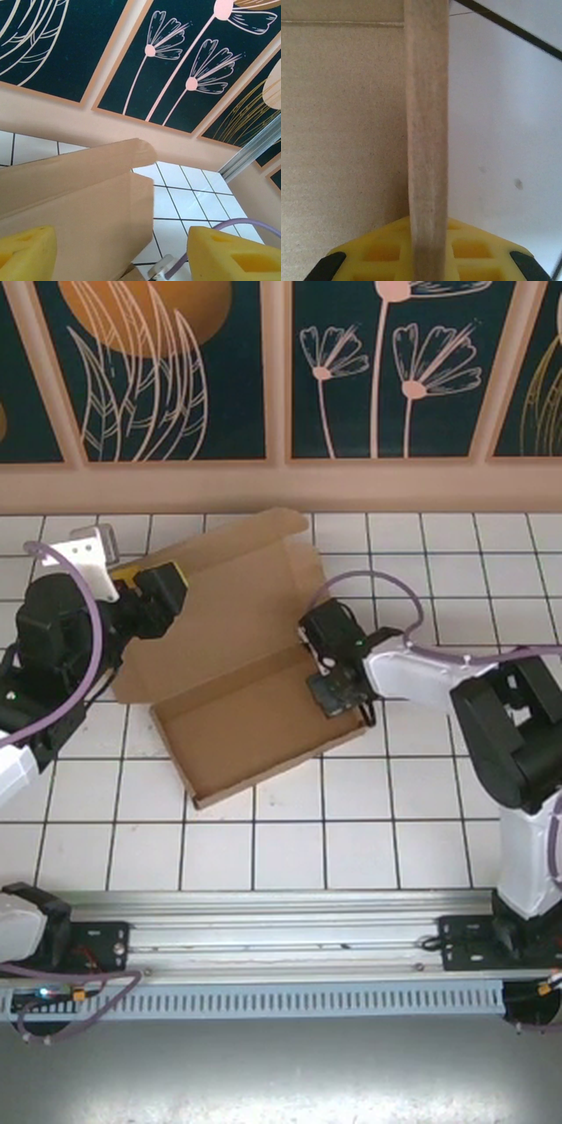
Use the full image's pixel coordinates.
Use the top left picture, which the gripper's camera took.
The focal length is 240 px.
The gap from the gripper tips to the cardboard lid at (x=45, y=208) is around 187mm.
